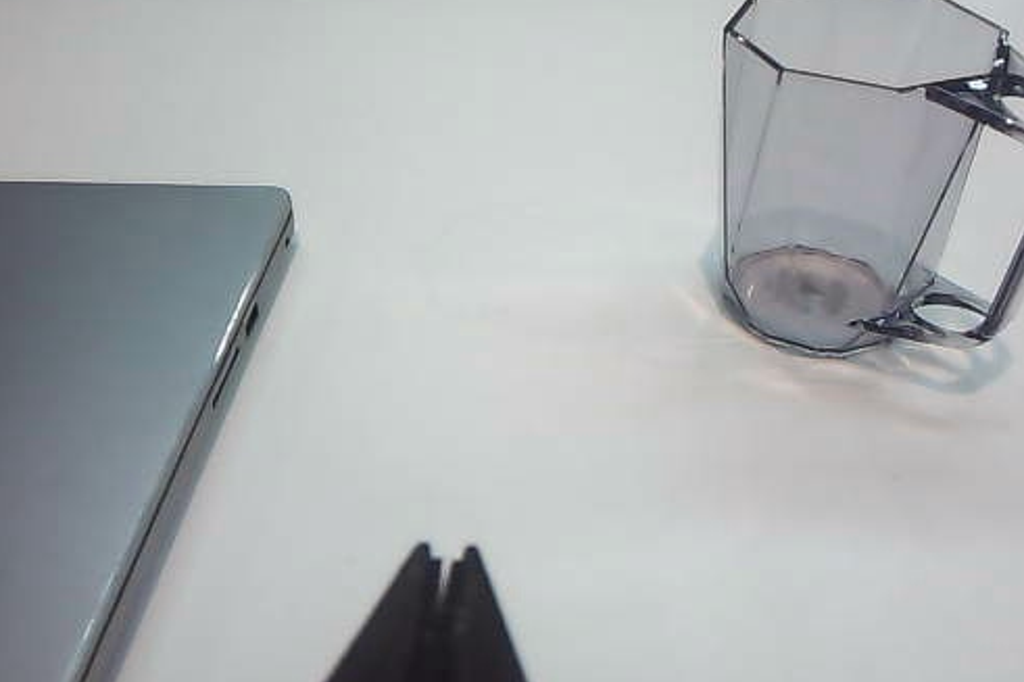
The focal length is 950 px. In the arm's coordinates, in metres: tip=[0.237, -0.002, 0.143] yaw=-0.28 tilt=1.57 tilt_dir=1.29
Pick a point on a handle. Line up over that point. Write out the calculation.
Handle: pixel (1014, 78)
Spot straight below the gripper: below the picture
Offset right in the picture ≈ 0.135 m
Offset up in the picture ≈ 0.182 m
Picture right, in the arm's axes = (cos(yaw), sin(yaw)) = (cos(-0.28), sin(-0.28)) = (0.961, -0.276)
Picture up, in the arm's axes = (-sin(yaw), cos(yaw)) = (0.276, 0.961)
Move = offset right * picture right + offset up * picture up = 0.135 * (0.961, -0.276) + 0.182 * (0.276, 0.961) = (0.180, 0.138) m
Target = tip + move = (0.237, -0.002) + (0.180, 0.138) = (0.417, 0.136) m
Length of the move = sqrt(0.180^2 + 0.138^2) = 0.227 m
Lined up already (within 0.02 m)? 0.227 >= 0.02, so no
